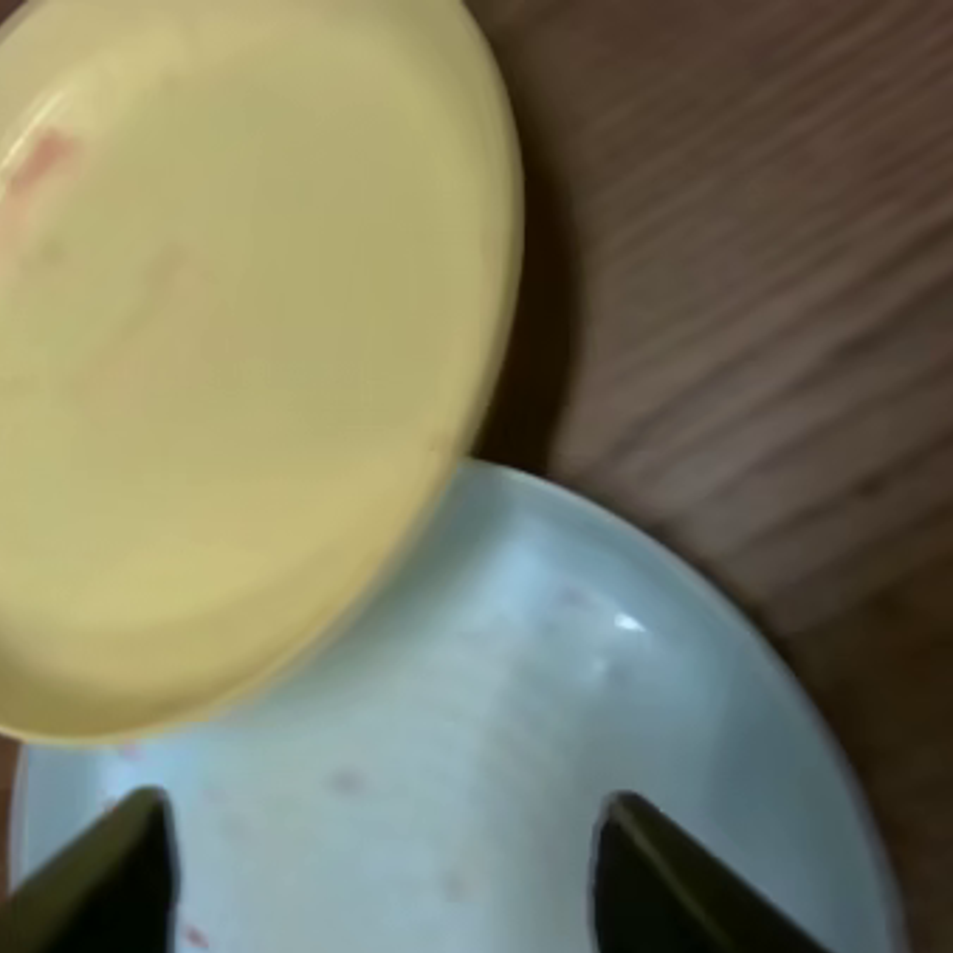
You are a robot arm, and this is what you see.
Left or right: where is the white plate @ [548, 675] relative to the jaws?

right

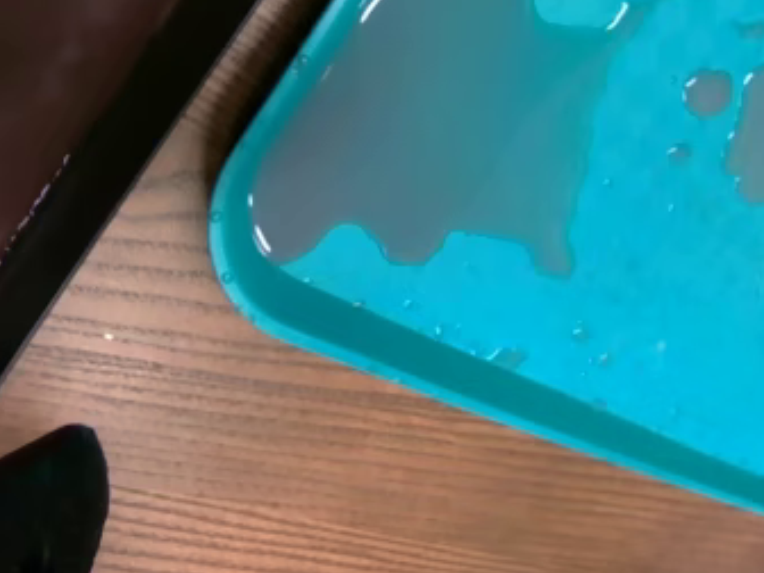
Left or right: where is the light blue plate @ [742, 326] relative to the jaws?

right

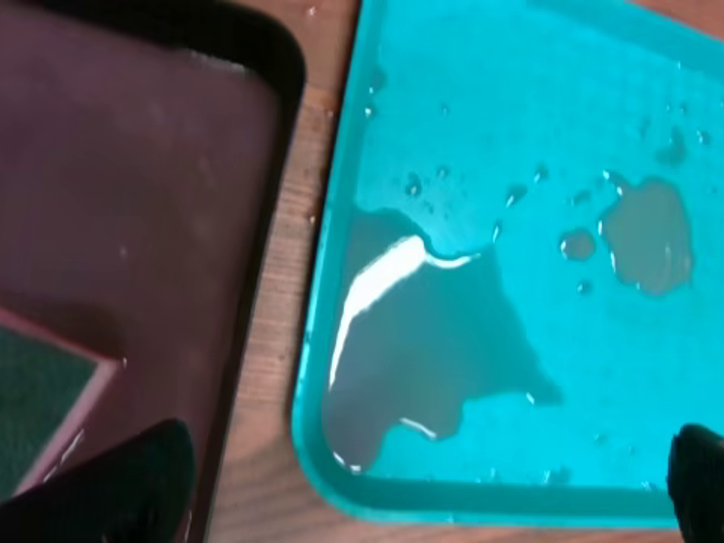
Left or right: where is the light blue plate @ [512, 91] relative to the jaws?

right

